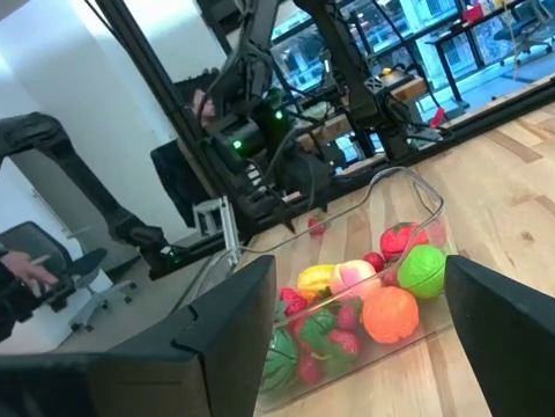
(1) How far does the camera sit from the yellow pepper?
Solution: 37.4 cm
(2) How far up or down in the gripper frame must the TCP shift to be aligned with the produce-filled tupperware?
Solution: down 13.4 cm
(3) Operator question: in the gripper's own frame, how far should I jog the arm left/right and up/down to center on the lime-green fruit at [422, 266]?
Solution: right 6.1 cm, then down 9.8 cm
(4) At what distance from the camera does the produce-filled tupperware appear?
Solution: 30.9 cm
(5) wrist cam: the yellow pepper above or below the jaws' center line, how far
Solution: down 14.2 cm
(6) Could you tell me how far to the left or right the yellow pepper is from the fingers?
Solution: left 3.0 cm
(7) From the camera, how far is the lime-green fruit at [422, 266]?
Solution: 30.8 cm
